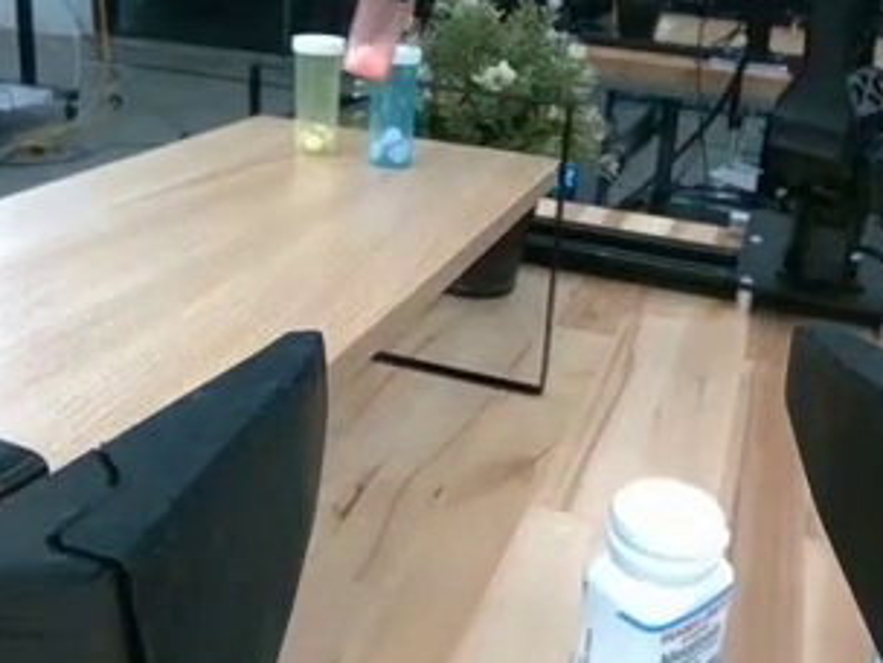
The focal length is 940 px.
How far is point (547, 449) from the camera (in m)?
0.517
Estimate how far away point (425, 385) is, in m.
0.579
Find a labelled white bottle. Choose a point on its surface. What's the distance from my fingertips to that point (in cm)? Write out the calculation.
Where the fingertips would meet: pixel (558, 372), depth ≈ 11.0 cm
Labelled white bottle: pixel (654, 603), depth ≈ 31.4 cm
Forward = object depth - fingertip depth = 31.4 - 11.0 = 20.4 cm
Right of the fingertips ≈ 5.2 cm
Down from the fingertips ≈ 11.3 cm
Distance = sqrt(forward^2 + right^2 + down^2) = sqrt(20.4^2 + 5.2^2 + 11.3^2) = 23.9 cm
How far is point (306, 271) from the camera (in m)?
0.348
